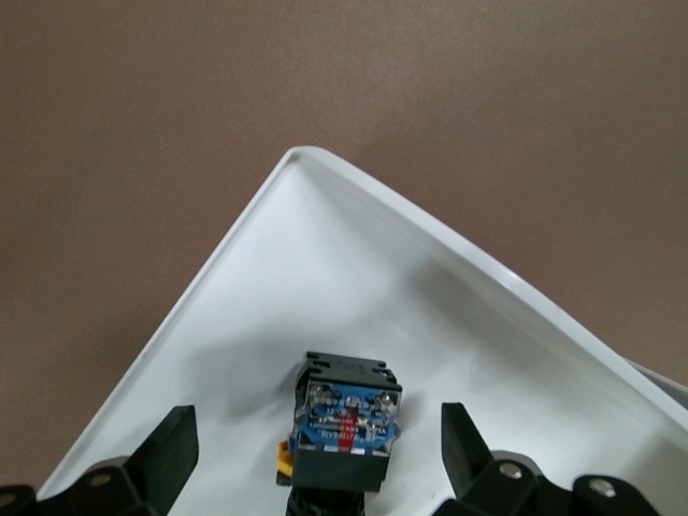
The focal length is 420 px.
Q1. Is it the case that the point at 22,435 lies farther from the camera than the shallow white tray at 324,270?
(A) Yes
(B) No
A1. (A)

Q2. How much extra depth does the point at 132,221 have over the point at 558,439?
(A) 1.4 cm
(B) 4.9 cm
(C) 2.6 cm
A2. (B)

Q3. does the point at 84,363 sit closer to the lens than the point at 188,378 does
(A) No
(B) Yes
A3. (A)

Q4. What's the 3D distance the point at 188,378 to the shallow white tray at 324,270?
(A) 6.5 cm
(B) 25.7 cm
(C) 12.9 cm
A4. (A)

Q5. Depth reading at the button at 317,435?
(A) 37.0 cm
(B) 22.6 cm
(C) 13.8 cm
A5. (C)

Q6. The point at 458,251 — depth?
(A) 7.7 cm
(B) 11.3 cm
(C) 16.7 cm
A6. (B)

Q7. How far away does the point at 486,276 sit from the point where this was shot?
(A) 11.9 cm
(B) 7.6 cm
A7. (A)

